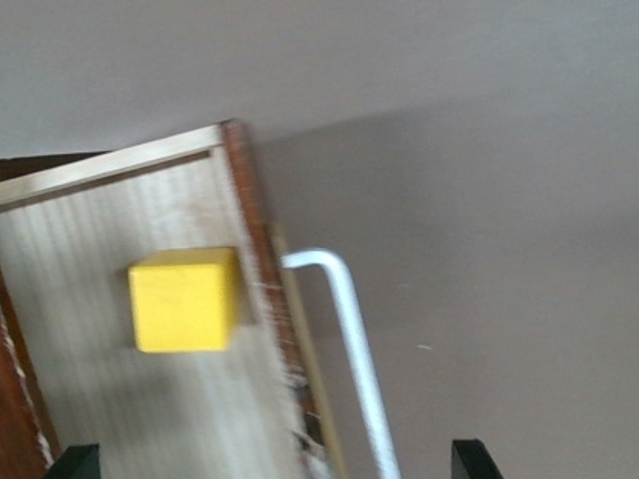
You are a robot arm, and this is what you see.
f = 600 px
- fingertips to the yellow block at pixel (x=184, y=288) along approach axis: 15.3cm
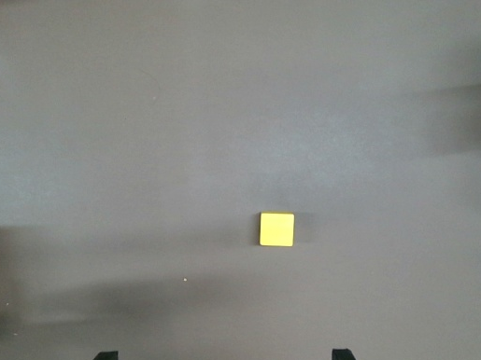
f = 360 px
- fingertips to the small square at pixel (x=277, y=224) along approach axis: 38.4cm
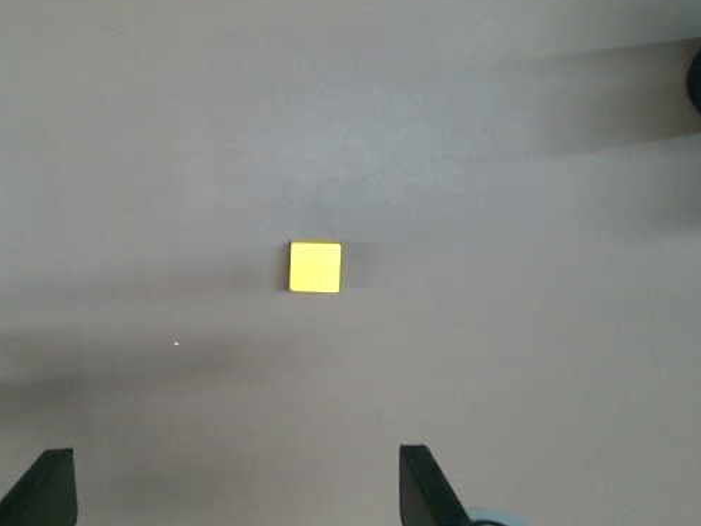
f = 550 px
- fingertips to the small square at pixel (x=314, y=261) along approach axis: 38.6cm
